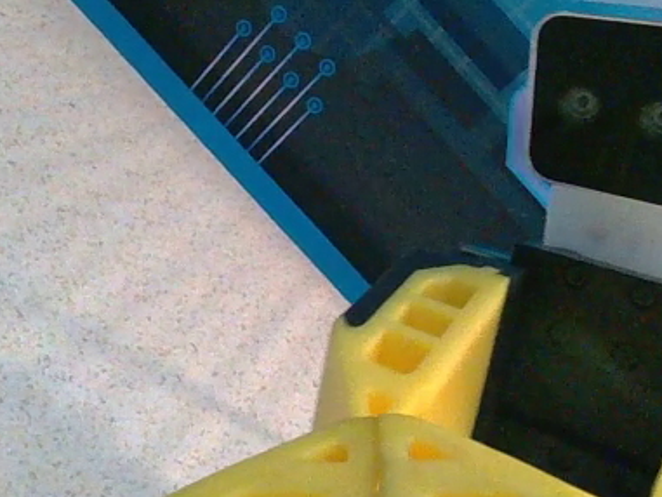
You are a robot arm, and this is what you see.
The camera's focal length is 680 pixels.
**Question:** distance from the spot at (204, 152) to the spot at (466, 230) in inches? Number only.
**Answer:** 11.1

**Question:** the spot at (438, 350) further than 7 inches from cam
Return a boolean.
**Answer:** false

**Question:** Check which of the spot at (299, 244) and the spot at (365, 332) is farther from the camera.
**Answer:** spot at (299, 244)

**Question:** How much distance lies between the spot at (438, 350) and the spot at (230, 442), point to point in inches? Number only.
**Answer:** 15.4

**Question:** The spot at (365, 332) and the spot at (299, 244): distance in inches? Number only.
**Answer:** 22.8

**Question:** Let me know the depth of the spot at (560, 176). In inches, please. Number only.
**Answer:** 6.3

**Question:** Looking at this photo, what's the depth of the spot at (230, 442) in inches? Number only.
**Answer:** 19.5

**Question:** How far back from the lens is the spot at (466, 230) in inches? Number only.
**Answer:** 27.7

